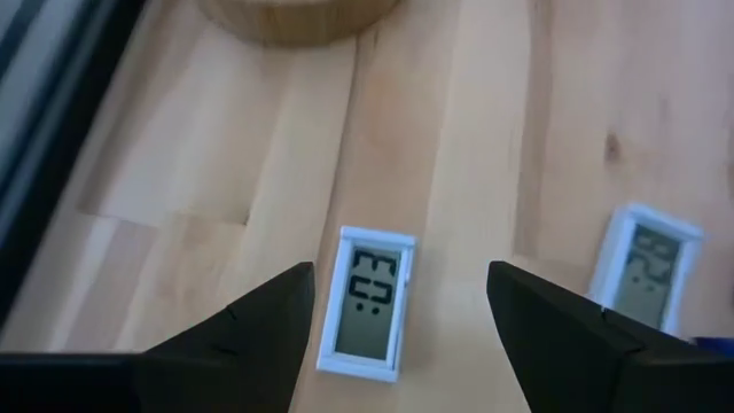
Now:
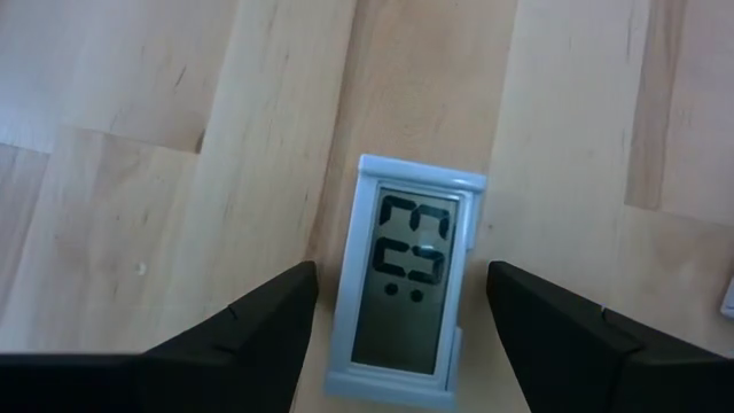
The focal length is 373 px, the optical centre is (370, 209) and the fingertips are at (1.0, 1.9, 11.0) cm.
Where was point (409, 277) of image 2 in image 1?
[370, 300]
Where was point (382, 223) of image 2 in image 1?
[354, 266]
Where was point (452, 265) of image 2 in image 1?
[396, 292]
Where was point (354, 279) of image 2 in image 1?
[337, 300]
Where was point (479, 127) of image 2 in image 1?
[418, 208]
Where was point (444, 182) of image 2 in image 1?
[392, 242]
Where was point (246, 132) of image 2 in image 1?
[274, 213]
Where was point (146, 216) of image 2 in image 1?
[212, 266]
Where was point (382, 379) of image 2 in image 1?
[353, 362]
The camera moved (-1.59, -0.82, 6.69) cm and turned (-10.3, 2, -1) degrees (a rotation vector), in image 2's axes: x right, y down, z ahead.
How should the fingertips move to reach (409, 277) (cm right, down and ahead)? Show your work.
In image 1: (370, 300)
Lens distortion: small
Corrected for the turn = (370, 300) rotated by (10.3, -2, 1) degrees = (356, 231)
Disparity in x = 356 - 409 = -53 px
Pixels from centre = 356 - 370 = -14 px
Depth = (focal length * move right - pixels from centre * move ahead) / disparity = (373 * (-1.59) - (-14) * 6.69) / (-53) = (-593.07 - (-93.66)) / (-53) = -499.41 / (-53) = 9.4 cm
Right of the camera = (x - centre x) * depth / focal length = (409 - 370) * 9.4 / 373 = 1.0 cm
Down from the camera = (y - centre y) * depth / focal length = (277 - 209) * 9.4 / 373 = 1.7 cm
From the fingertips = (right, down, depth) - fingertips = (1.0, 1.7, 9.4) - (1.0, 1.9, 11.0) = (0.0, -0.2, -1.6) cm
Between the fingers? yes
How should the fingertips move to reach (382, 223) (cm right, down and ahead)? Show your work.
In image 1: (354, 266)
Lens distortion: small
Corrected for the turn = (354, 266) rotated by (10.3, -2, 1) degrees = (341, 198)
Disparity in x = 341 - 382 = -41 px
Pixels from centre = 341 - 370 = -29 px
Depth = (focal length * move right - pixels from centre * move ahead) / disparity = (373 * (-1.59) - (-29) * 6.69) / (-41) = (-593.07 - (-194.01)) / (-41) = -399.06 / (-41) = 9.7 cm
Right of the camera = (x - centre x) * depth / focal length = (382 - 370) * 9.7 / 373 = 0.3 cm
Down from the camera = (y - centre y) * depth / focal length = (223 - 209) * 9.7 / 373 = 0.4 cm
From the fingertips = (right, down, depth) - fingertips = (0.3, 0.4, 9.7) - (1.0, 1.9, 11.0) = (-0.7, -1.5, -1.3) cm
Between the fingers? no
